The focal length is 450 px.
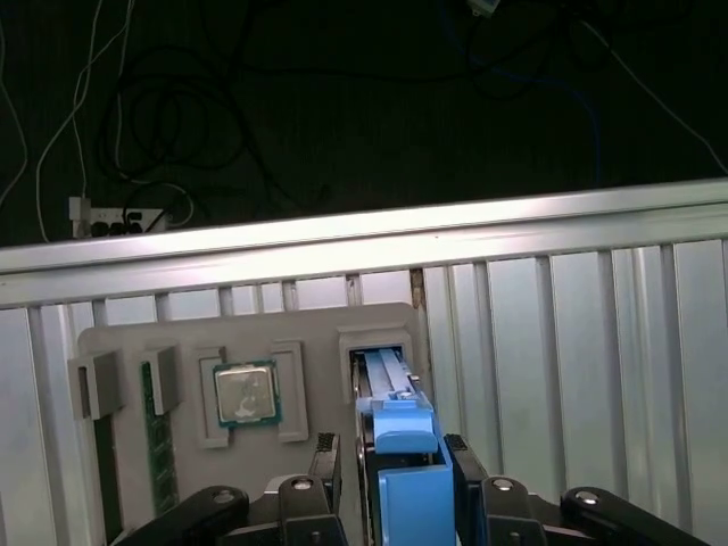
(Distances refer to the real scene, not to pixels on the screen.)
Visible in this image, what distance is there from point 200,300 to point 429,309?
5.61 inches

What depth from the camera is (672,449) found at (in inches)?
11.32

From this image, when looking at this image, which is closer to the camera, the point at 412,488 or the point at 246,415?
the point at 412,488

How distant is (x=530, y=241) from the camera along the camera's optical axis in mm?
281

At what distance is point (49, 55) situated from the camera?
1103 mm

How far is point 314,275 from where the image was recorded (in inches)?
11.04

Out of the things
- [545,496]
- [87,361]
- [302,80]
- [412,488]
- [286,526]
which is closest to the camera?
[286,526]

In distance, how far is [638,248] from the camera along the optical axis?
0.926 feet

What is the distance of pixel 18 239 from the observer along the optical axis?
1.112 m

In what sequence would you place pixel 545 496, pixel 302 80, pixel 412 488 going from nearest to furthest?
pixel 412 488 → pixel 545 496 → pixel 302 80

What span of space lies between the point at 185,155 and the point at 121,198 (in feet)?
0.638

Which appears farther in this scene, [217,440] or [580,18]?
[580,18]

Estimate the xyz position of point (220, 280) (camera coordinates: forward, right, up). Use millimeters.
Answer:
(279, -89, -1)

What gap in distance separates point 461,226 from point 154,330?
19.9cm

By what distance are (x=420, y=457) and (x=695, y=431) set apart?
257 millimetres

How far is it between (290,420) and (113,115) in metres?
1.130

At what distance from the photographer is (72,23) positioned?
3.605 feet

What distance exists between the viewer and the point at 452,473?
0.409 ft

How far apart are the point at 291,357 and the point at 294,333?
0.016 metres

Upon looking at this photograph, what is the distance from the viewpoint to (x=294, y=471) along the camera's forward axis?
27.4 centimetres

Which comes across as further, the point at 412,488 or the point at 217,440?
the point at 217,440

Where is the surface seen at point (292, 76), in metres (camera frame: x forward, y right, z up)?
(1.097, -0.174, 0.496)

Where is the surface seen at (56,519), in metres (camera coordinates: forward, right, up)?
(0.282, -0.195, -0.153)
